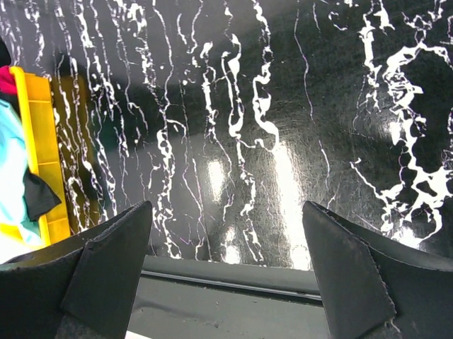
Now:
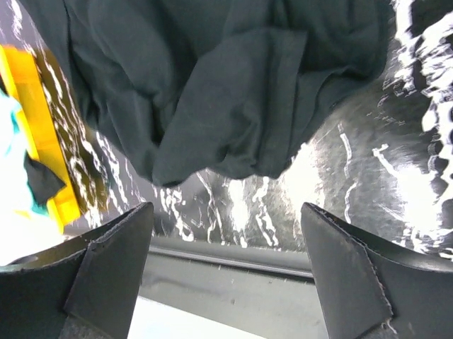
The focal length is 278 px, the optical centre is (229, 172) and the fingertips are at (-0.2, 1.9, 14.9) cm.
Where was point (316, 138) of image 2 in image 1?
[300, 152]
